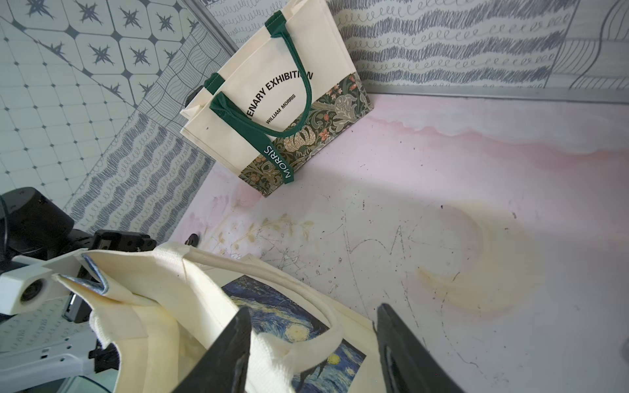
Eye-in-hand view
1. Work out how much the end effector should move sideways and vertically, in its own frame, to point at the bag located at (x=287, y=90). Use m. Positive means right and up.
[-0.054, 0.059]
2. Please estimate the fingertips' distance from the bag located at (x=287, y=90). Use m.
0.439
